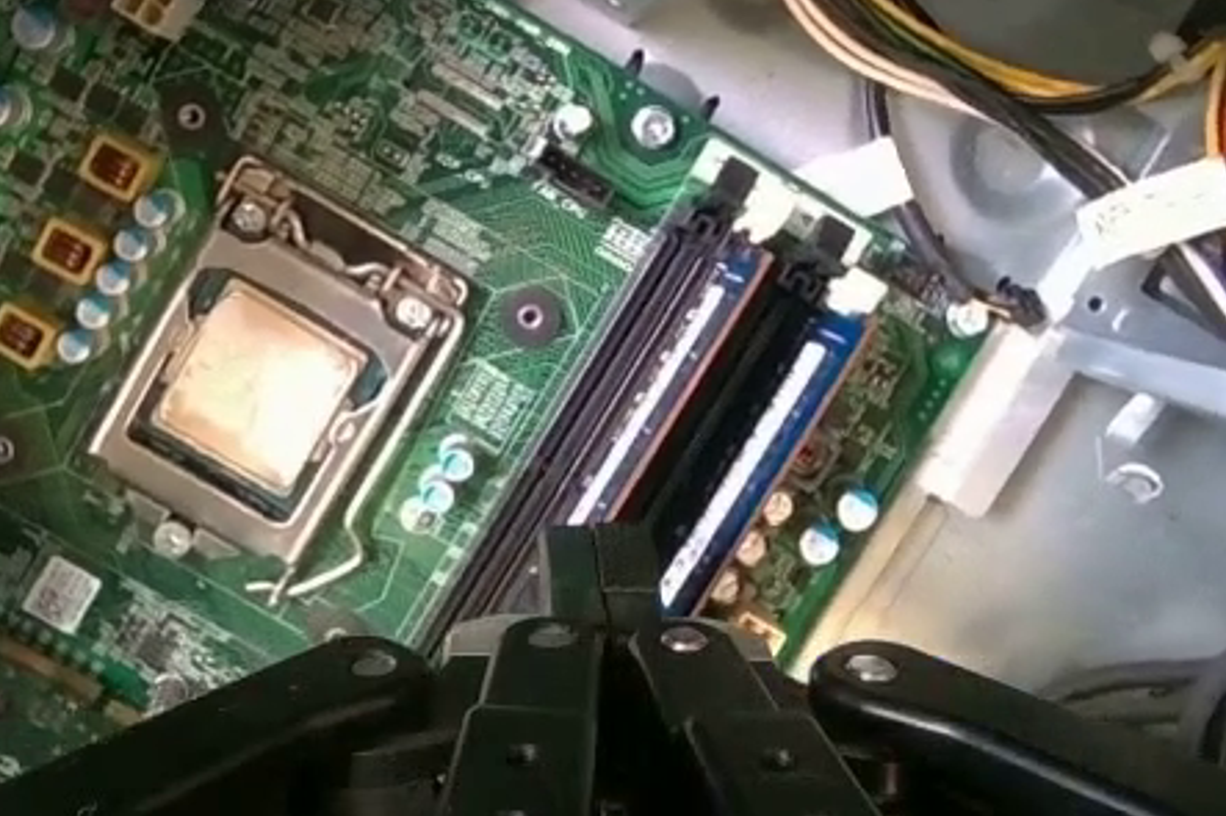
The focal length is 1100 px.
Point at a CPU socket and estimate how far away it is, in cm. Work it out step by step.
Pixel: (305, 338)
Edge pixels: (191, 524), (366, 222)
Apparent span = √((366 − 191)² + (524 − 222)²) = 349 px
Physical span ≈ 6.7 cm
Depth = focal length × physical span / apparent span = 1100 × 6.7 / 349 = 21.1 cm
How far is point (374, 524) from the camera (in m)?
0.215
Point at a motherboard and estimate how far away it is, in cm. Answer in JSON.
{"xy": [178, 300], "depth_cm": 20.6}
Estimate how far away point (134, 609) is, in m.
0.216
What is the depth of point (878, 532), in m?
0.229
